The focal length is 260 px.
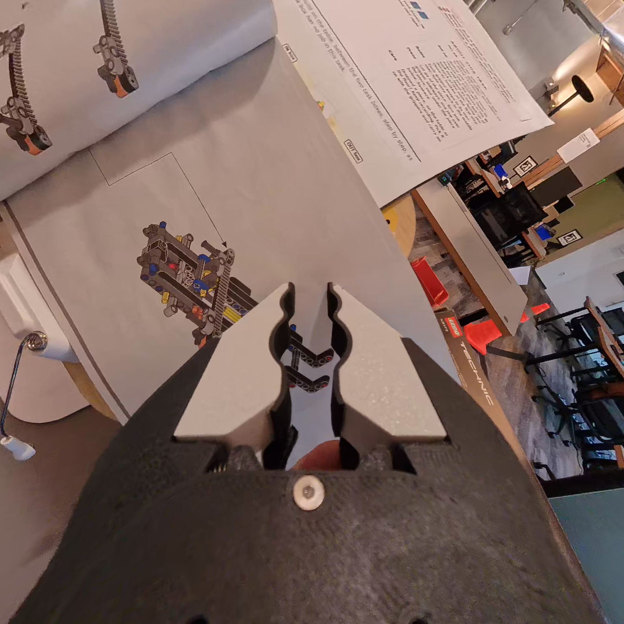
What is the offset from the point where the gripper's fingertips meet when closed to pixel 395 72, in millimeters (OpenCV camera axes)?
(54, -141, 18)

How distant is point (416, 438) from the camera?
0.063 metres

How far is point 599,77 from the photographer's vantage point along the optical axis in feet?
15.414

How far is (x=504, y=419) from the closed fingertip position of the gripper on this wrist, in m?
0.216

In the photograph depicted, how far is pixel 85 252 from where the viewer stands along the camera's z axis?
148 mm

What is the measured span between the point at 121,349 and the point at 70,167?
107 millimetres

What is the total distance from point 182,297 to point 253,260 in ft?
0.149

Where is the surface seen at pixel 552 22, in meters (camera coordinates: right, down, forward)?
(4.273, -5.151, 4.654)

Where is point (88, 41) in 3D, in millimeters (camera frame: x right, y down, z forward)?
(-108, -131, 127)

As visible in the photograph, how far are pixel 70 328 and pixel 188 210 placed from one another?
0.306 ft

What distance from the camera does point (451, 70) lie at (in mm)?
193

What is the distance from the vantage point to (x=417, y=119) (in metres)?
0.167

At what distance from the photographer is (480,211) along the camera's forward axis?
9.968 ft

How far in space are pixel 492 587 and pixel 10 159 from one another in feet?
0.777

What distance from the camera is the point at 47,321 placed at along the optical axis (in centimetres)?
14.4

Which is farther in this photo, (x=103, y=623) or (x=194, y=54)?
(x=194, y=54)

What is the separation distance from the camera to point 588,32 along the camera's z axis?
4504mm

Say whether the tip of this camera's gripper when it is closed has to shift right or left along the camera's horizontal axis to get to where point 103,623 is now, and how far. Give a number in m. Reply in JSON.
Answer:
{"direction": "left", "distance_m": 0.029}

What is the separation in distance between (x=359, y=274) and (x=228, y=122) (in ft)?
0.372

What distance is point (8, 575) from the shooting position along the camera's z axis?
20.5 cm

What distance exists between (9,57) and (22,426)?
281mm

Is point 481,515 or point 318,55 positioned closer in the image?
point 481,515

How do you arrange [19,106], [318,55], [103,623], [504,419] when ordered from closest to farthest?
[103,623]
[19,106]
[318,55]
[504,419]

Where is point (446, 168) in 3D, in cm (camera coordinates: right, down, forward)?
(8.4, -9.0, 16.4)

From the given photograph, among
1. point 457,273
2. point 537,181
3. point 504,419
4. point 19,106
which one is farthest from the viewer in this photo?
point 537,181

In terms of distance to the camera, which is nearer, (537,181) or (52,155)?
(52,155)

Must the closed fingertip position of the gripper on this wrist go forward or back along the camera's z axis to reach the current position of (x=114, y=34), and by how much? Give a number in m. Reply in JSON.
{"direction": "back", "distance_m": 0.026}
